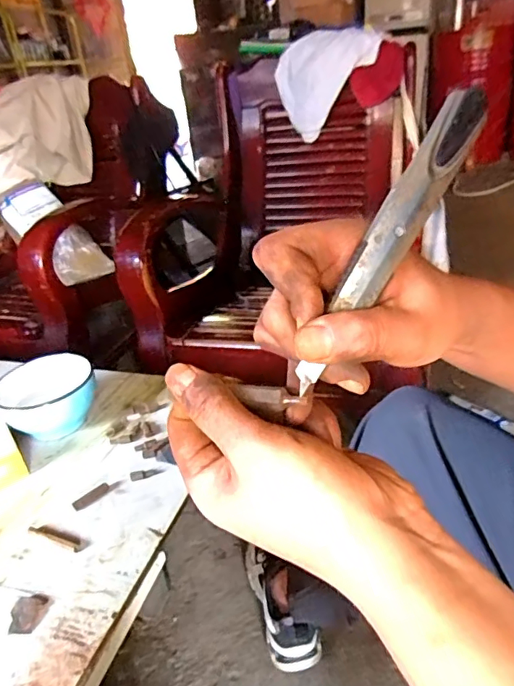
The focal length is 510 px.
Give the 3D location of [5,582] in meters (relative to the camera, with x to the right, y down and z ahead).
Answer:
(-0.257, 0.245, 0.522)

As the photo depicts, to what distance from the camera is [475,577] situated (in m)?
0.199

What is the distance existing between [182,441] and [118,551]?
1.185ft

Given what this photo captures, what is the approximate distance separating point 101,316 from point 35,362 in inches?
33.99

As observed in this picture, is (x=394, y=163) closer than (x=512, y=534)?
No

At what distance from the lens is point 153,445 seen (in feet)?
2.239

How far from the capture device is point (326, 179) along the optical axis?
5.215 feet

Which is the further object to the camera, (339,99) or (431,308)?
(339,99)

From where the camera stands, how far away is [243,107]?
157.8 centimetres

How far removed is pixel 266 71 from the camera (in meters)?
1.599

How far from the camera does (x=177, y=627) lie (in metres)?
0.936

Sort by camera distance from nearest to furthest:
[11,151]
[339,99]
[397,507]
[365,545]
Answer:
[365,545], [397,507], [339,99], [11,151]

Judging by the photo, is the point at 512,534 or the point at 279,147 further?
the point at 279,147

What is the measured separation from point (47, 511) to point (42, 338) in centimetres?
88.5

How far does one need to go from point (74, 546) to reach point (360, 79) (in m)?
1.418

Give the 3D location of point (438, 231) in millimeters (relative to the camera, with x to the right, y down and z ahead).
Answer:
(538, -331, 1527)

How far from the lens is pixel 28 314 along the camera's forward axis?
150.5 cm

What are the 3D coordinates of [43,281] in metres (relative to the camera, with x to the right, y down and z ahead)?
(-0.542, -0.155, 1.304)

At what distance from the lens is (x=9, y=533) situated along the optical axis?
1.890 ft

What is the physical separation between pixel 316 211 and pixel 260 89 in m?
0.418

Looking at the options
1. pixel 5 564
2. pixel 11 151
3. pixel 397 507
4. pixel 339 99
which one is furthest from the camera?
pixel 11 151

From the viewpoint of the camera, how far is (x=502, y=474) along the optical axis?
617mm
